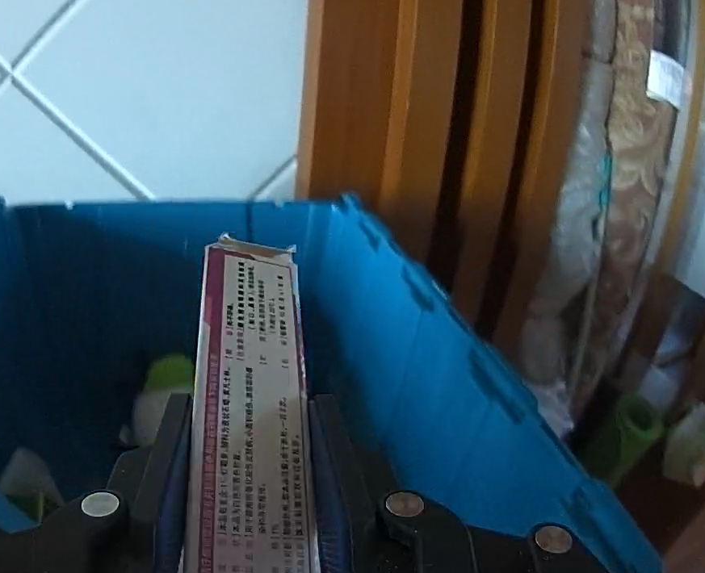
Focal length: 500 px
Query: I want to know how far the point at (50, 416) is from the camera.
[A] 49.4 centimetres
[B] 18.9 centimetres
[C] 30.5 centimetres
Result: [A]
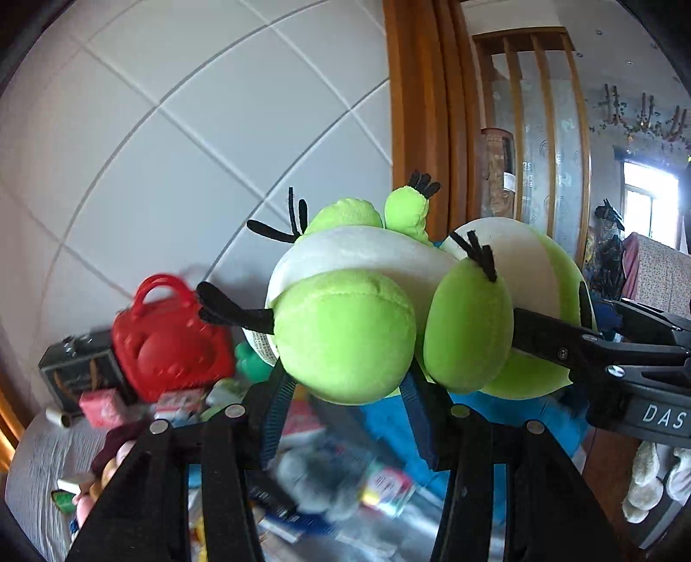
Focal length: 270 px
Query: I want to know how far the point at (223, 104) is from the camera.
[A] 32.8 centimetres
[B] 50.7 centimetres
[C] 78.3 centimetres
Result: [B]
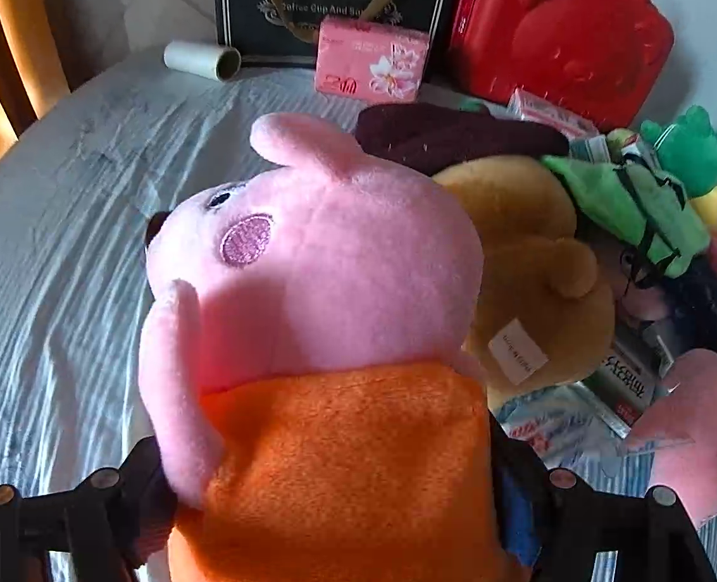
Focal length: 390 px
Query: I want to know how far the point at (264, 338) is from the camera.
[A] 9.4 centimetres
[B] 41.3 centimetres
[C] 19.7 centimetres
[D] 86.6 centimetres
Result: [A]
